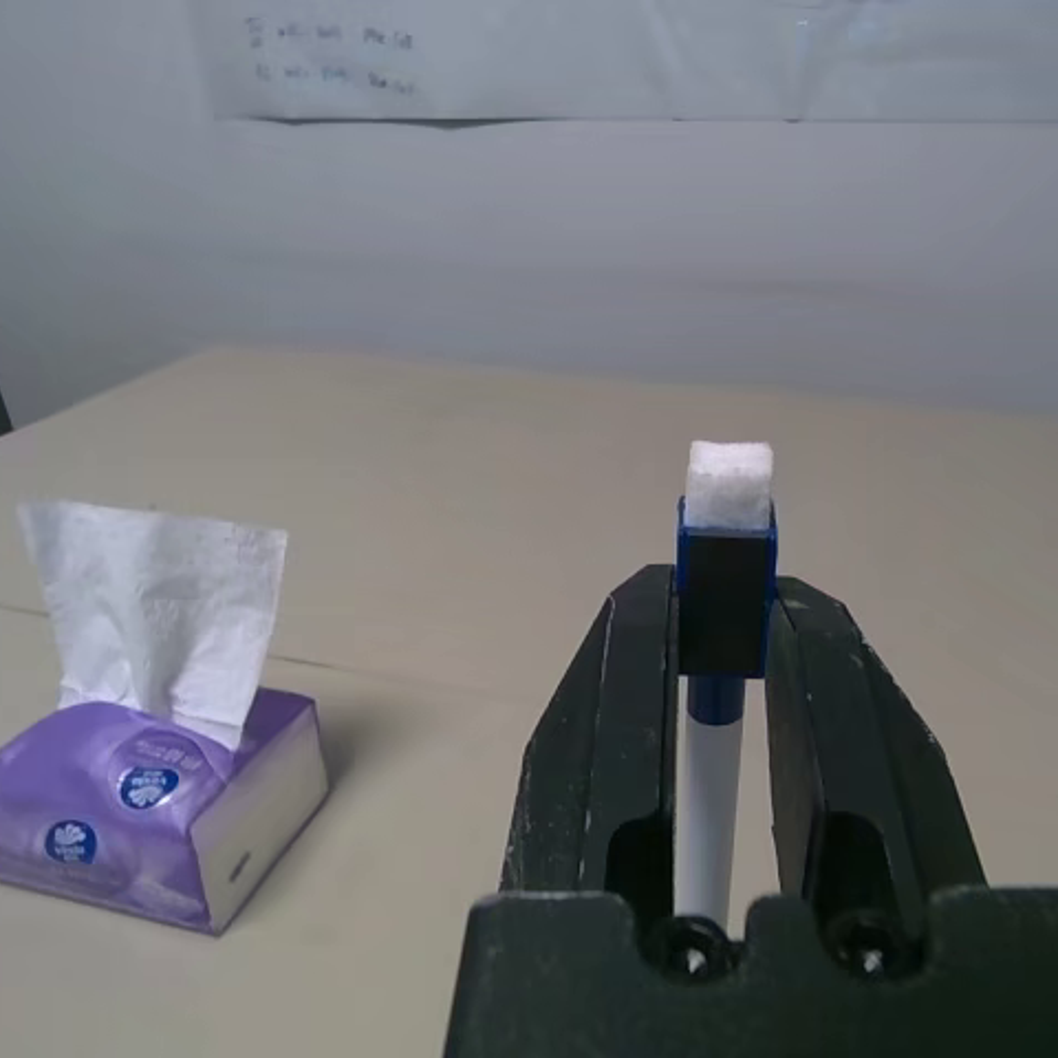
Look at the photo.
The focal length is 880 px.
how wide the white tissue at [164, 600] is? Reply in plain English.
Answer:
The breadth of the white tissue at [164, 600] is about 4.0 inches.
